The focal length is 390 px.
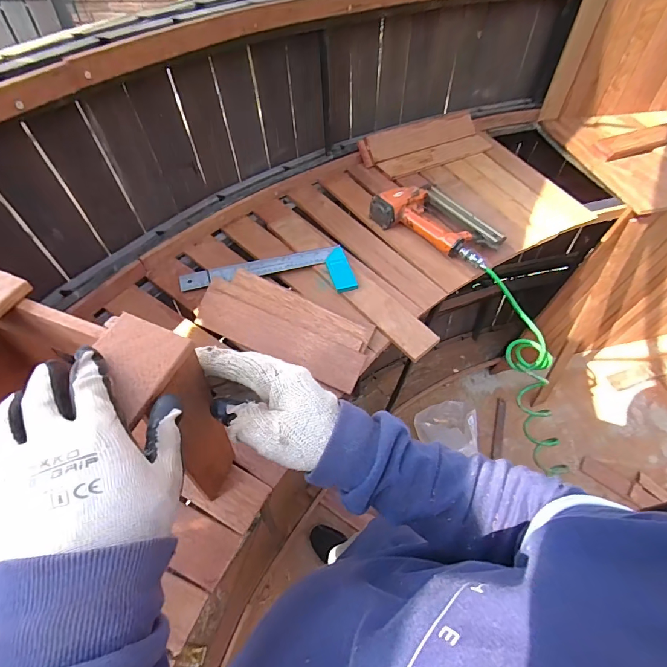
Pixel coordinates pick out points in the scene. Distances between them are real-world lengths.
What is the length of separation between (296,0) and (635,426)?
1824mm

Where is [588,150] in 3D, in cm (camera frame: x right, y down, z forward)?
(70.9, -50.9, 108.6)

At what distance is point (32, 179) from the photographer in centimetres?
56.3

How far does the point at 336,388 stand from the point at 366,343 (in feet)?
0.29

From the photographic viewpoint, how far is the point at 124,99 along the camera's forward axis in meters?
0.61

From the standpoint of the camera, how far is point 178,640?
42.5 cm

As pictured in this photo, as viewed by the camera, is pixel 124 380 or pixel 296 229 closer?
pixel 124 380

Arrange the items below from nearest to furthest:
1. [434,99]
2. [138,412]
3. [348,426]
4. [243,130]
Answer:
[138,412], [348,426], [243,130], [434,99]

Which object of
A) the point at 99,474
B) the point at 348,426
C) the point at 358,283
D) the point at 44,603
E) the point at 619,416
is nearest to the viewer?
the point at 44,603

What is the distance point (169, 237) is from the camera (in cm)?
73.6

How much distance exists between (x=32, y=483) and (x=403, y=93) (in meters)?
1.11

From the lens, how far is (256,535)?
1204mm

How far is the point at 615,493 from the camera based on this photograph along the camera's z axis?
4.598ft

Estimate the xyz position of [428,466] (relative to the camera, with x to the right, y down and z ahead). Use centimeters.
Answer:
(8.2, 11.6, 34.1)

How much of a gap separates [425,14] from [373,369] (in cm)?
113.5

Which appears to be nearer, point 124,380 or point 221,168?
point 124,380

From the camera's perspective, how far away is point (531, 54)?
1.13 m

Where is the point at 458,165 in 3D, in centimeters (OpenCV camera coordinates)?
(31.9, -42.9, 99.8)

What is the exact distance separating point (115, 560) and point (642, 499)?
5.881 ft

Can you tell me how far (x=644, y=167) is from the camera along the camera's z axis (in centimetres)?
109.7

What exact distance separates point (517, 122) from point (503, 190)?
438 millimetres

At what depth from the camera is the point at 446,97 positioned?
109.2 cm
